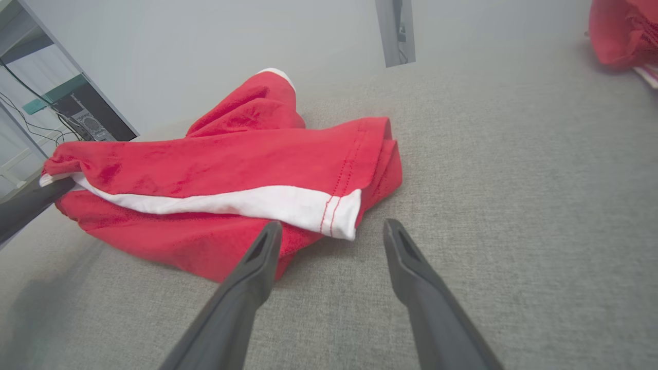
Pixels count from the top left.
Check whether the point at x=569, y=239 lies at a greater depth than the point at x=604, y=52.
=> No.
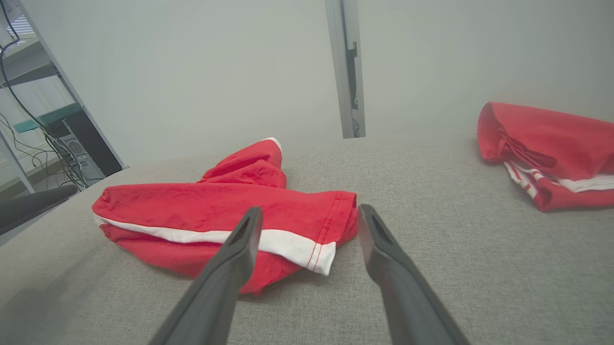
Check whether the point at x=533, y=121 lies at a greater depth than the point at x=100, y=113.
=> No.
